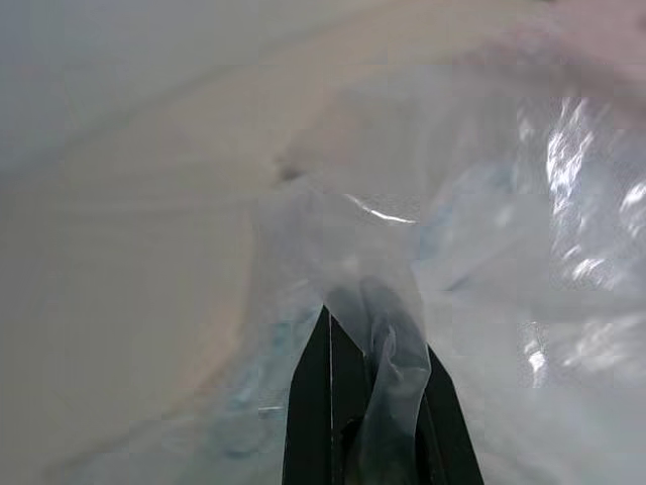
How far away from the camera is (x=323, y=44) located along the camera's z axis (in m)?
0.861

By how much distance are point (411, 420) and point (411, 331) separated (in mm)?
23

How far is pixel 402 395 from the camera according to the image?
2.88 inches

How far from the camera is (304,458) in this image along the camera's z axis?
0.210 feet

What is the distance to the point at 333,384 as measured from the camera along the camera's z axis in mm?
74

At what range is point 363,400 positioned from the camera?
73 millimetres

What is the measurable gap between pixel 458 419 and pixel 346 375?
21 millimetres

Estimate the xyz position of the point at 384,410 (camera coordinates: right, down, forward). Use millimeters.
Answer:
(11, 31, 73)

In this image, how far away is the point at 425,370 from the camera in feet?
0.249

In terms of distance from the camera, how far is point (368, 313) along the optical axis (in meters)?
0.098

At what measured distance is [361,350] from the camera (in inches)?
3.34

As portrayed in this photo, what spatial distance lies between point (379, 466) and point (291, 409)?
0.020 m

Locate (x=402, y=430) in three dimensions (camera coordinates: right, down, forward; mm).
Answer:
(14, 33, 71)

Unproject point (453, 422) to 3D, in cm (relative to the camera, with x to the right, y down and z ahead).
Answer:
(2.2, 3.1, 6.8)

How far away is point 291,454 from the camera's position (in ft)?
0.212

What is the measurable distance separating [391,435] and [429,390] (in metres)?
0.010
